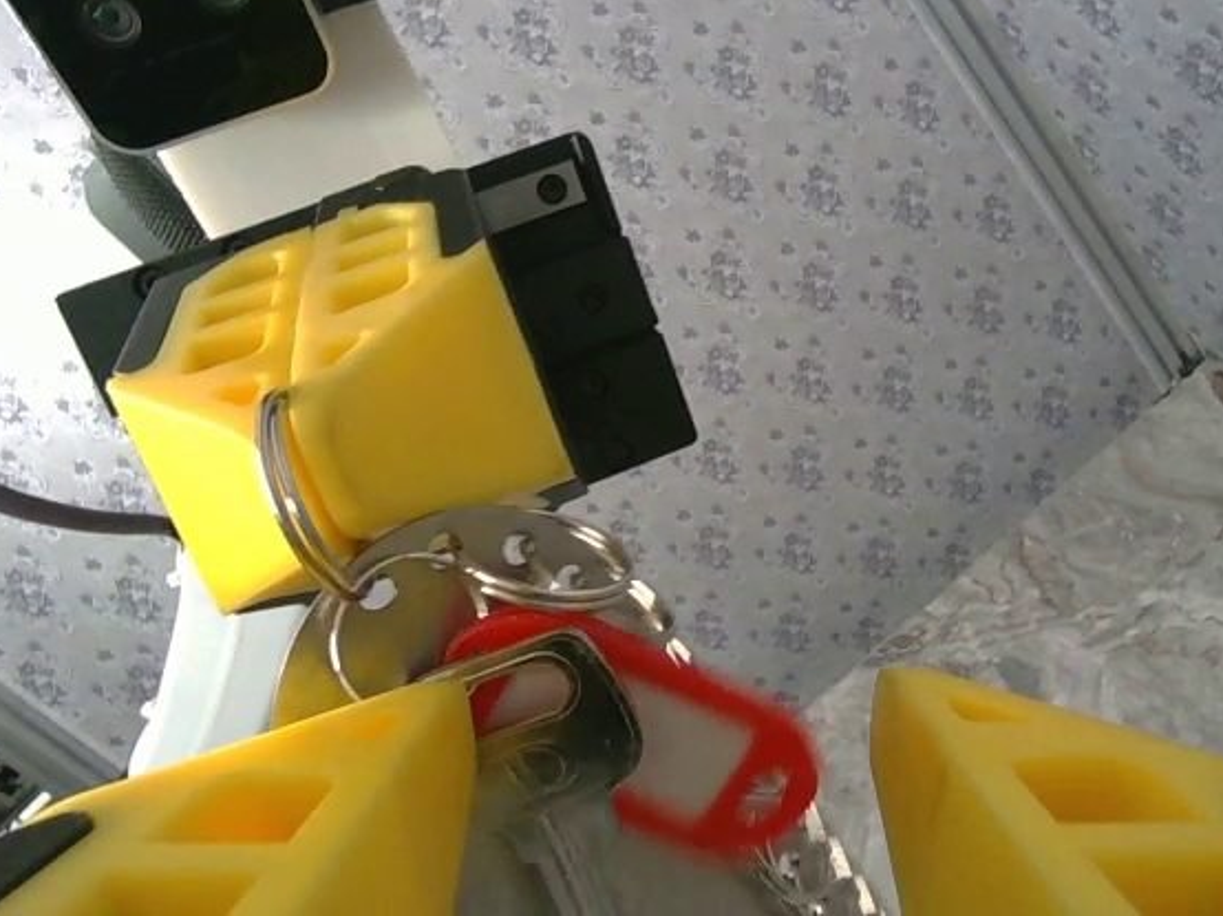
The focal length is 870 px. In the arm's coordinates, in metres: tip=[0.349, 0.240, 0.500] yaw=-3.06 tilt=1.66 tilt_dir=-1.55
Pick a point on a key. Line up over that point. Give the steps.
Key: pixel (692, 751)
Where the gripper would land: (745, 794)
Error right in the picture ≈ -0.004 m
Error up in the picture ≈ 0.004 m
Picture right, in the arm's axes = (cos(yaw), sin(yaw)) = (cos(-3.06), sin(-3.06)) = (-0.997, -0.082)
Picture up, in the arm's axes = (-sin(yaw), cos(yaw)) = (0.082, -0.997)
Move = error right × picture right + error up × picture up = -0.004 × (-0.997, -0.082) + 0.004 × (0.082, -0.997) = (0.004, -0.004) m
Goal = tip + move = (0.349, 0.240) + (0.004, -0.004) = (0.353, 0.236) m
Length of the move = √(0.004² + (-0.004)²) = 0.006 m
Lined up before the move (within 0.02 m)? 0.006 < 0.02, so yes
